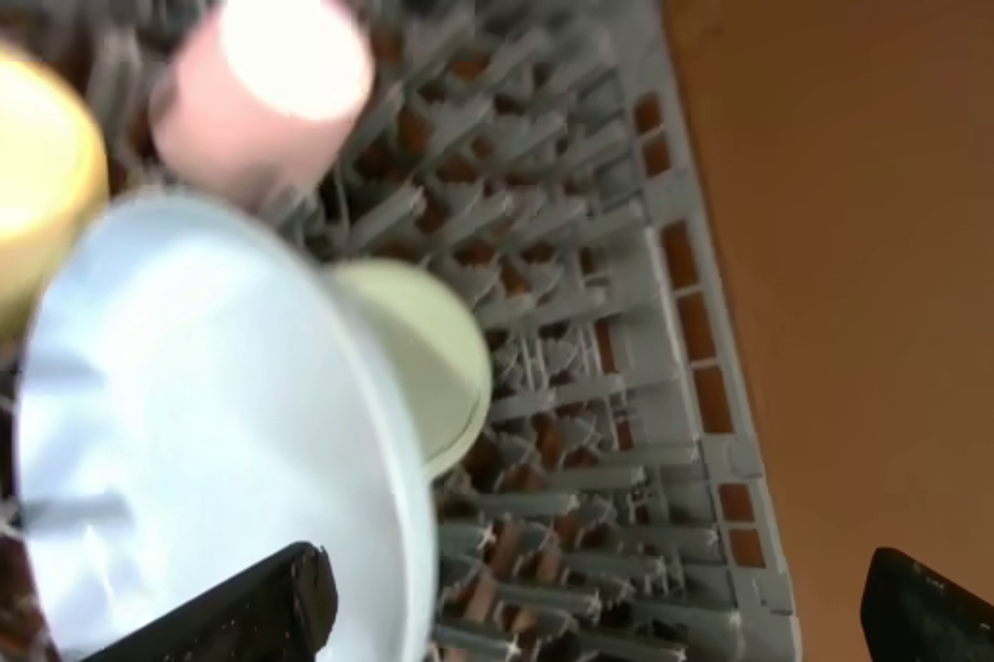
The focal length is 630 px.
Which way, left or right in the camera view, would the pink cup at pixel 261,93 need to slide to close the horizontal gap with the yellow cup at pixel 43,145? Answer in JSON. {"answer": "left"}
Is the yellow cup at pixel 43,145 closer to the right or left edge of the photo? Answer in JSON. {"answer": "left"}
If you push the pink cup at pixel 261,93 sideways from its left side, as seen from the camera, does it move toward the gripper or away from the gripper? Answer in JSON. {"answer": "toward the gripper"}
